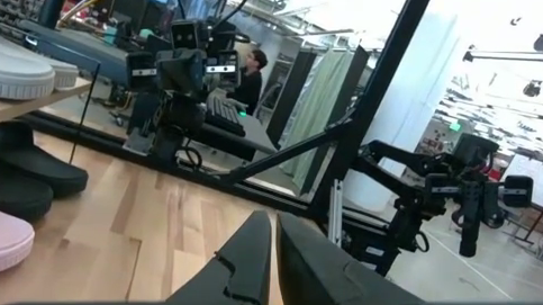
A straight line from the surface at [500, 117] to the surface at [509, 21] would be 91 centimetres long.
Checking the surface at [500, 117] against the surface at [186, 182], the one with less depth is the surface at [186, 182].
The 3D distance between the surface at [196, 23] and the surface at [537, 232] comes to 434 centimetres.
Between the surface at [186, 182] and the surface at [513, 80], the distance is 415 centimetres.
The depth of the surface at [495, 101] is 386 centimetres.
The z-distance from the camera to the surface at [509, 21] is 368 centimetres.
